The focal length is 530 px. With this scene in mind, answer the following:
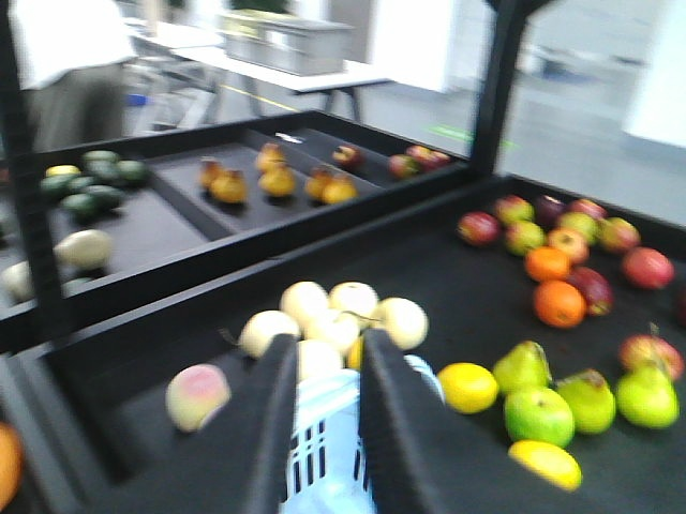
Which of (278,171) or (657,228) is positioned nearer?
(657,228)

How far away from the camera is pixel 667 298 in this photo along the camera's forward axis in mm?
1028

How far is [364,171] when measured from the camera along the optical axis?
1622 mm

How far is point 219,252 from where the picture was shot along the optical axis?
968mm

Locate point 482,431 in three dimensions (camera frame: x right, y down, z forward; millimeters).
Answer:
(201, 259, 705)

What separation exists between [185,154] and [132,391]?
102.7 centimetres

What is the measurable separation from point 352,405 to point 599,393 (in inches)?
12.98

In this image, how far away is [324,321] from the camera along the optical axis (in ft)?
2.690

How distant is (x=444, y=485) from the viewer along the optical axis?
6.3 centimetres

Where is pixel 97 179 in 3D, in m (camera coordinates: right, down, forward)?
(-0.606, -0.144, 1.383)

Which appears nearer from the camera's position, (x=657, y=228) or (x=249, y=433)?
(x=249, y=433)

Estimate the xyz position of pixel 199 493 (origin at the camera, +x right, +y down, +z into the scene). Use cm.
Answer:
(-1.5, 3.0, 6.1)

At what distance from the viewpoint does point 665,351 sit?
768 millimetres

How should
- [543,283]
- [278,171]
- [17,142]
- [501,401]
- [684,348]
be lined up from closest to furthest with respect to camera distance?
[17,142], [501,401], [684,348], [543,283], [278,171]

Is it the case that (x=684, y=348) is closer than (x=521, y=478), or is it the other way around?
(x=521, y=478)

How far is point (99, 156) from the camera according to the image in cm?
146.9

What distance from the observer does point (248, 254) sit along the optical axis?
3.345 ft

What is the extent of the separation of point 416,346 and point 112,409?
1.526 ft

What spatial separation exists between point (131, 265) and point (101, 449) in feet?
1.608

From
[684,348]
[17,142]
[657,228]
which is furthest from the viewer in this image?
[657,228]

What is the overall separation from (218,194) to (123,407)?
65.9 centimetres

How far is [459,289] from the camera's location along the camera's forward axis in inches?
40.76

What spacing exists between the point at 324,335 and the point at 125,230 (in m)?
0.653
